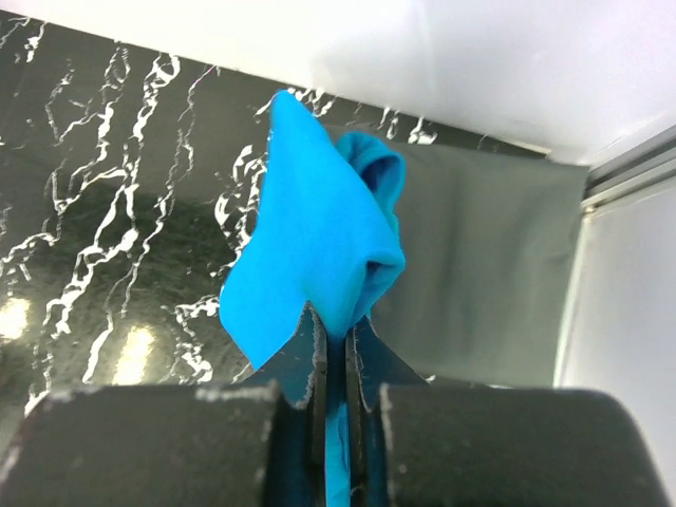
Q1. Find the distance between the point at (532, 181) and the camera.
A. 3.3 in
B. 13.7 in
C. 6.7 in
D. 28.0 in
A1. B

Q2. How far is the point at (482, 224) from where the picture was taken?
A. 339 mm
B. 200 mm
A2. A

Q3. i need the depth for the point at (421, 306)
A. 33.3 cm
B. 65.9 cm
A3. A

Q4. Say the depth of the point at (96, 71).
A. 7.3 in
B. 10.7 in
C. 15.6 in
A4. C

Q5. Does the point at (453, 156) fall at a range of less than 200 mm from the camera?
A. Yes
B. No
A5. B

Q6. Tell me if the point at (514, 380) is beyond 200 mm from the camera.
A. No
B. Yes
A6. B

